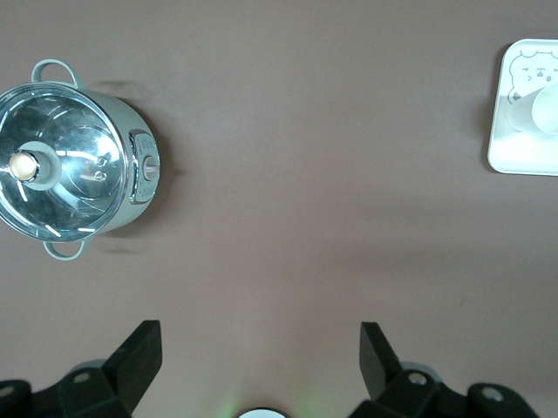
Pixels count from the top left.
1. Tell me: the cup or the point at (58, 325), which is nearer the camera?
The cup
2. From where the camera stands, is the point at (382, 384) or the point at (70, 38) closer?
The point at (382, 384)
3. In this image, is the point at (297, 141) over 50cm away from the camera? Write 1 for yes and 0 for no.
1
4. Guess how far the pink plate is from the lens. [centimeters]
Not in the image
